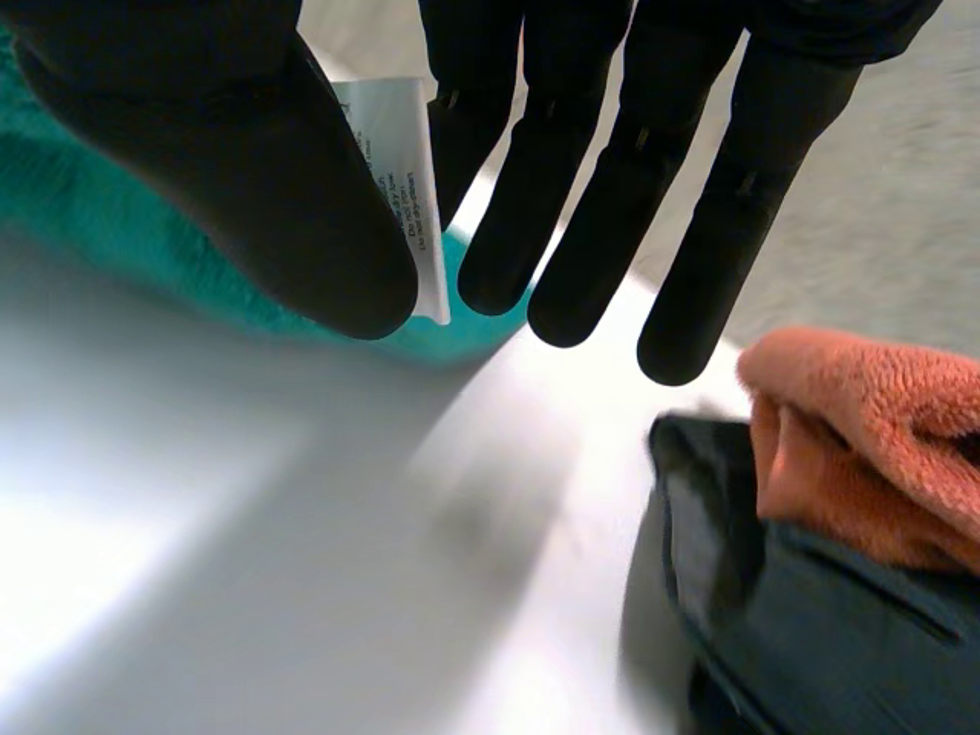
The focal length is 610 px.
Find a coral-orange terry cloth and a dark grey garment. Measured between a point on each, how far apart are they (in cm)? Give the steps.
Coral-orange terry cloth: at (865, 424), depth: about 16.4 cm
Dark grey garment: at (821, 642), depth: about 16.1 cm
Difference in the image plane: about 6.0 cm
Depth difference = 16.4 - 16.1 = 0.3 cm
Total distance = sqrt(difference in the image plane^2 + depth difference^2) = sqrt(6.0^2 + 0.3^2) = 6.0 cm
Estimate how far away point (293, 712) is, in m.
0.15
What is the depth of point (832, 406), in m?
0.19
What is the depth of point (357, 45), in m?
0.61
